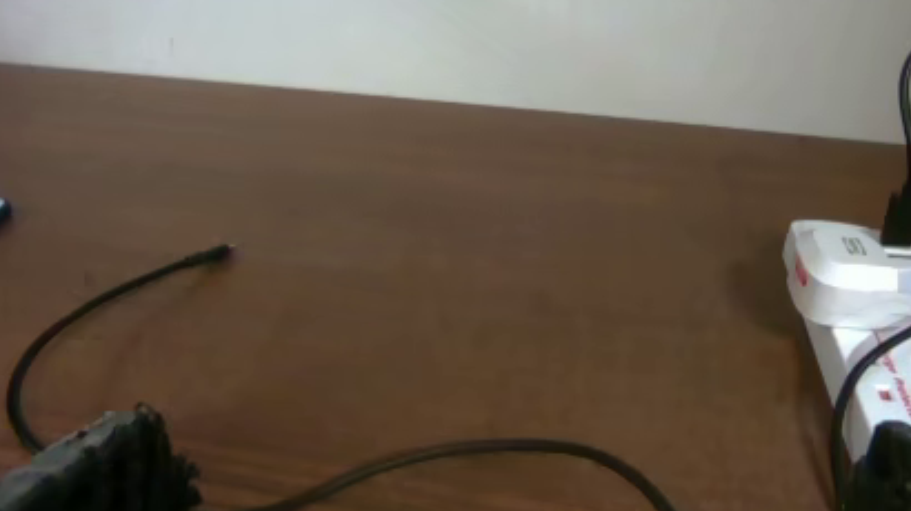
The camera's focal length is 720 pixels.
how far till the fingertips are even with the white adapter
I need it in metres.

Around 0.220 m forward.

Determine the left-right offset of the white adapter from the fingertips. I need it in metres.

0.162 m to the right.

